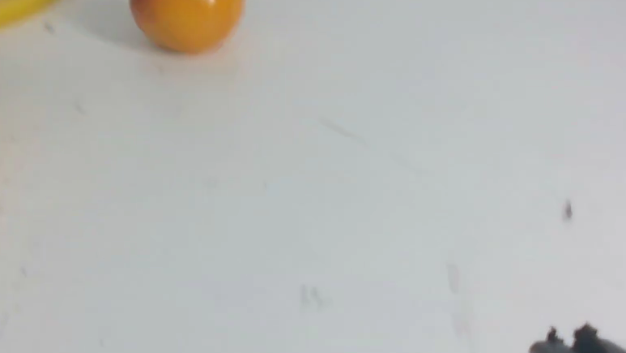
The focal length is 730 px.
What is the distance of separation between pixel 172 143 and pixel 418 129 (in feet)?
0.490

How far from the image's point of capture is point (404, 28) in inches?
23.19

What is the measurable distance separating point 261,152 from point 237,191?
4.2 centimetres

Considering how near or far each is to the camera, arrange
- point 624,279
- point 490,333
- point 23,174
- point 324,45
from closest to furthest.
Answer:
point 490,333
point 624,279
point 23,174
point 324,45

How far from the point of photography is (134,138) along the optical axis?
430 mm

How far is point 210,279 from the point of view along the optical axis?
0.328 metres

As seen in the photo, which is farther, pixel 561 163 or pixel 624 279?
pixel 561 163

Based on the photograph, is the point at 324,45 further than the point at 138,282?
Yes

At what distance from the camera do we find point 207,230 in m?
0.359

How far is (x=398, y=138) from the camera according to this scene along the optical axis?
447 mm

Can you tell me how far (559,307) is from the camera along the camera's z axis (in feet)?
1.072

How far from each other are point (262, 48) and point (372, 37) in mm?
86

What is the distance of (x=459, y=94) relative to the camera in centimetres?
50.0

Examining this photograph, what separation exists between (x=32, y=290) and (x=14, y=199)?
0.074 meters

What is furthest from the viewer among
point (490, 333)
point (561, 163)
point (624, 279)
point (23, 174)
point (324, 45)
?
point (324, 45)

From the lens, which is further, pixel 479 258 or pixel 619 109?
pixel 619 109

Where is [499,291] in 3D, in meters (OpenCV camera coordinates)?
(0.084, 0.052, 0.333)

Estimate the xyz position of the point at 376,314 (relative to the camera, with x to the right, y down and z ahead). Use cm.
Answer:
(2.8, 6.0, 31.6)

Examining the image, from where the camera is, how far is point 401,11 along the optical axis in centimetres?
61.9

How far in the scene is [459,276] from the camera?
1.118 feet

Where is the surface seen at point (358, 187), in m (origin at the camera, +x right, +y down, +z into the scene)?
(0.025, 0.006, 0.399)

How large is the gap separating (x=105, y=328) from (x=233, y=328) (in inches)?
2.09

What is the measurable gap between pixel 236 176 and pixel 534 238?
0.519 feet
